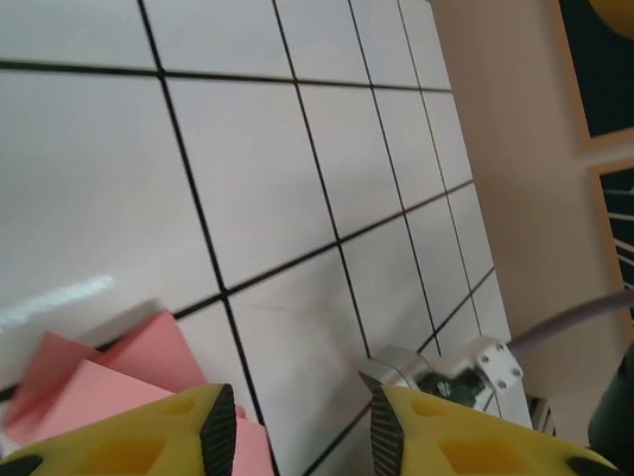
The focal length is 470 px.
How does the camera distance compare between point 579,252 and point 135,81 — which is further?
point 579,252

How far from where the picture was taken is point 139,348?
16.8 centimetres

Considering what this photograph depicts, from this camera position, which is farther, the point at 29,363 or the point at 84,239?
the point at 84,239

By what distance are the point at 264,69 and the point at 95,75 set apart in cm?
10.5

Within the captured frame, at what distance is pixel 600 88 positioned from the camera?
1.657 feet

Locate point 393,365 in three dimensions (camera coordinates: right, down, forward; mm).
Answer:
(36, 60, 222)

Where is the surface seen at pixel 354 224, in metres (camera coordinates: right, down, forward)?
(0.024, -0.008, 0.308)

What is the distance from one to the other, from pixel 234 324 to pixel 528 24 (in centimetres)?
49.3

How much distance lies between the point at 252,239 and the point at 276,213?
0.024 m

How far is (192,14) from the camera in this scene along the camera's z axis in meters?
0.220

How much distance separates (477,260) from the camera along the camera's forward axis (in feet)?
1.619

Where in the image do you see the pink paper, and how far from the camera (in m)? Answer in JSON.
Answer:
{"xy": [97, 387], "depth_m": 0.147}

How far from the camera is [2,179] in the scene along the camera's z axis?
0.466 ft

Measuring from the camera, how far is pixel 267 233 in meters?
0.238

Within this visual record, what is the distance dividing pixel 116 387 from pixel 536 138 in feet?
1.736

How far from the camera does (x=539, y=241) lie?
569mm

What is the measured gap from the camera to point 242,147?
23.3 cm

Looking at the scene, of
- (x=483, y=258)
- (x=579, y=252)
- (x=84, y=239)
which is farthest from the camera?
(x=579, y=252)
